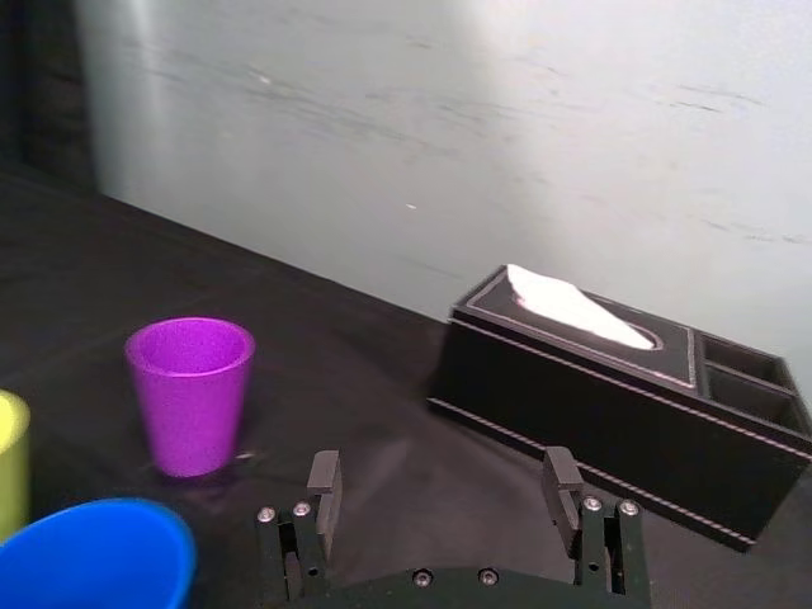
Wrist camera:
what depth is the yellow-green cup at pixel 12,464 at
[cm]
20.8 cm
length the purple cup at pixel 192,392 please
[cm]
9.7 cm
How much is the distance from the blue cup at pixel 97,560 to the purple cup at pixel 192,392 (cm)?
9.3 cm
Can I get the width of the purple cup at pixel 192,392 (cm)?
5.9 cm
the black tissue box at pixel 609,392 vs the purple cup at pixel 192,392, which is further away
the black tissue box
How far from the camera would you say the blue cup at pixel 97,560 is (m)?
0.187 m
